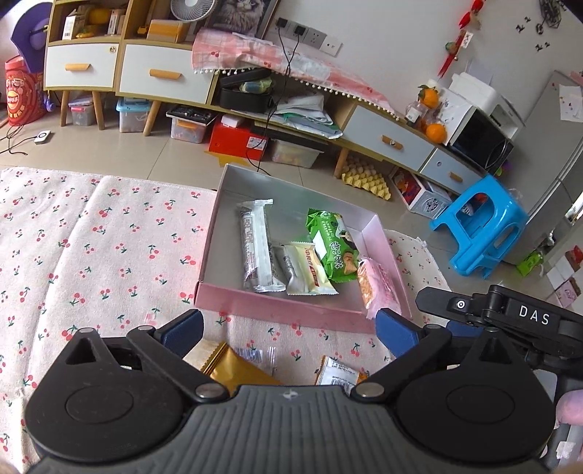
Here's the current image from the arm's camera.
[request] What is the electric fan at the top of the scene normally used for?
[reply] It is normally used to circulate air and cool a room.
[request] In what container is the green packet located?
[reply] In the pink and grey bin.
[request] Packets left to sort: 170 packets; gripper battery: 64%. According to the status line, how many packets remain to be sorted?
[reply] There are 170 packets left to sort.
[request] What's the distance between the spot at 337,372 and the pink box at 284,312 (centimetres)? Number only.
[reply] 8.5
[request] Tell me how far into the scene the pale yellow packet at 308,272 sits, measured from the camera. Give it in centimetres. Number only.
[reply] 32.0
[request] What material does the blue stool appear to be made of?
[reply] Plastic.
